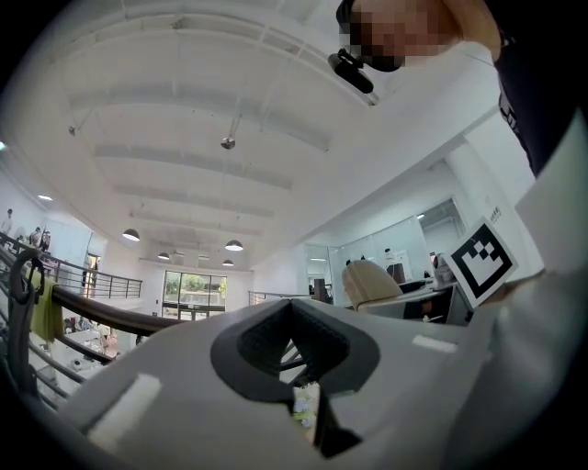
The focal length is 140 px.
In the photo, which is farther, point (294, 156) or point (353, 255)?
point (353, 255)

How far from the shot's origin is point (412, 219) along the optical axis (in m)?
2.70

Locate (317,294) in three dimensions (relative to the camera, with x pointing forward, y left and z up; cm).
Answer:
(234.9, -47.1, -110.1)

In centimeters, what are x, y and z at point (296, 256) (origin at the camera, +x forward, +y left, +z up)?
(377.7, -14.1, -64.8)

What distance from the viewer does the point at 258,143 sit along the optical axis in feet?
8.33

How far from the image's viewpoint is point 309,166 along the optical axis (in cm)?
317.3

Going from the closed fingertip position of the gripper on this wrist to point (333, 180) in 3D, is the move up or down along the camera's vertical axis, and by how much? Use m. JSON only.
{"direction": "up", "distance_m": 1.013}

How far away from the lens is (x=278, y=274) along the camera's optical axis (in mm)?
4499

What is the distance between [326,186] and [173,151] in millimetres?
3502

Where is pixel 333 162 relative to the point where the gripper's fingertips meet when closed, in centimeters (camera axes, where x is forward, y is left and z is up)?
(230.1, -78.8, 141.0)

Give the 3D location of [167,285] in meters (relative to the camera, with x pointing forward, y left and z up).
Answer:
(5.495, 6.363, -2.734)

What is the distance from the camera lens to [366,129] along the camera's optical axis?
68.05 inches

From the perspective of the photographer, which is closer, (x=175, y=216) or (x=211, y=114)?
(x=211, y=114)

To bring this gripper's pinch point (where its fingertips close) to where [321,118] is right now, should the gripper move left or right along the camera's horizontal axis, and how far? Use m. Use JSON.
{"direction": "right", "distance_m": 0.533}

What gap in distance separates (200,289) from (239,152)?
6826 millimetres

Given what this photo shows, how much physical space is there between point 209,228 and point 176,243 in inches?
96.82

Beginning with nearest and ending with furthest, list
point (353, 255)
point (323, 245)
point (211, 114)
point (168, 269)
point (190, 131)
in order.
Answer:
point (211, 114)
point (190, 131)
point (353, 255)
point (323, 245)
point (168, 269)

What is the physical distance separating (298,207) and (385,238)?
2.49 meters

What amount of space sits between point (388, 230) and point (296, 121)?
11.055 ft

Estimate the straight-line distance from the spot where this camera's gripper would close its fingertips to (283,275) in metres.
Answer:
4.30

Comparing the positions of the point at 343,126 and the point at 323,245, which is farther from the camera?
the point at 323,245

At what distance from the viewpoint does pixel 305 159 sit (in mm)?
2985

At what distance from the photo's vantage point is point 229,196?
397.8 cm

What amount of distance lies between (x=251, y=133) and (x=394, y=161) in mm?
2482

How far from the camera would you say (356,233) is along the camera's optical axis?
4.15m

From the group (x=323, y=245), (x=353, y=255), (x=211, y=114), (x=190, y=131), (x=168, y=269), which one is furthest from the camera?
(x=168, y=269)

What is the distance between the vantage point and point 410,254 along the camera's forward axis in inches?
104.27
